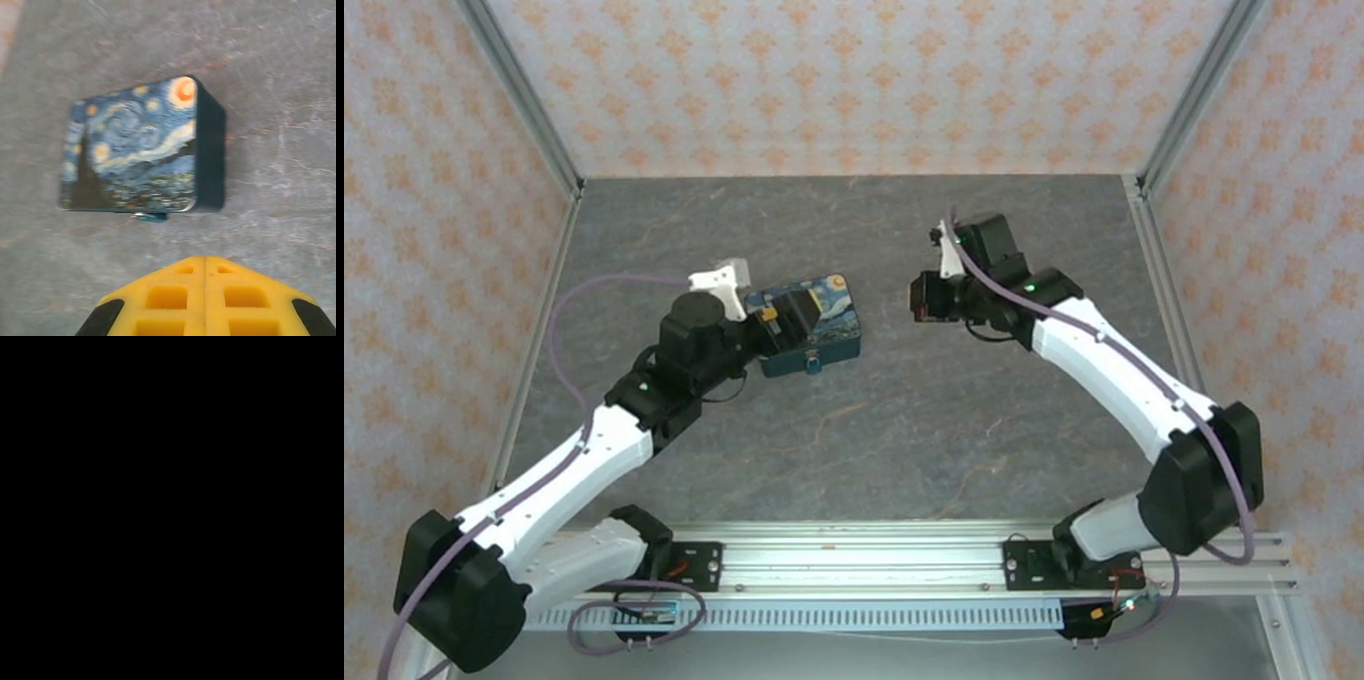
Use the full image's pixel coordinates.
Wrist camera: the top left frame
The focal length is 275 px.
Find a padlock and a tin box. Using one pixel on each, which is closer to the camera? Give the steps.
Padlock: at (149, 218), depth ~ 30.8 cm
Tin box: at (141, 147), depth ~ 26.5 cm
Depths: 26.5 < 30.8
Closer: tin box
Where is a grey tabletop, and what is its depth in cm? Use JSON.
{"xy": [330, 140], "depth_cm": 26.3}
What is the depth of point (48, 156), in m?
0.444
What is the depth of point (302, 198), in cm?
26.4
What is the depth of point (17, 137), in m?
0.493
